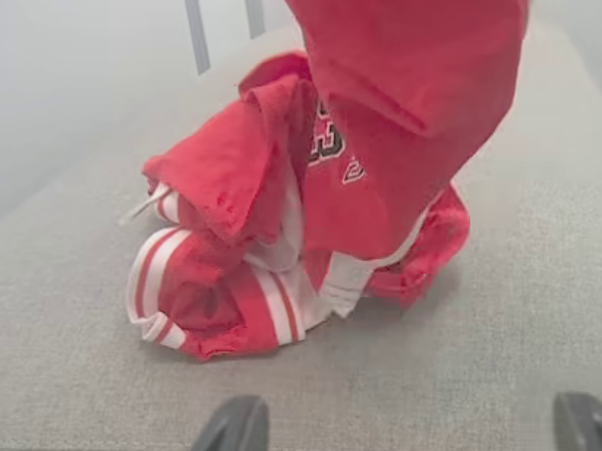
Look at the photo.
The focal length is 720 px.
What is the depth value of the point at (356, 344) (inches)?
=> 14.2
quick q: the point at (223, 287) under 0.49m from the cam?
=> Yes
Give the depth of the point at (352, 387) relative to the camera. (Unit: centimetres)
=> 34.1
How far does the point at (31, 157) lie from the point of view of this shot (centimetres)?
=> 107.0
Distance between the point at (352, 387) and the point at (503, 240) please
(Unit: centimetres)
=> 14.2
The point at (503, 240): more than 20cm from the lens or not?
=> Yes
